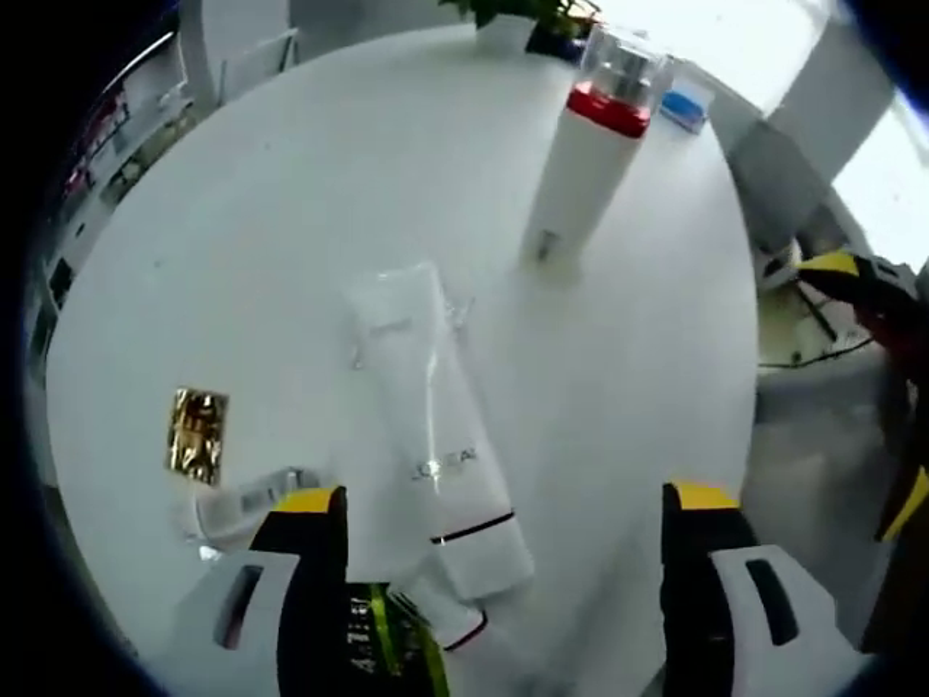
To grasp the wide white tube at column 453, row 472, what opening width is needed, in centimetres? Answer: 4.4 cm
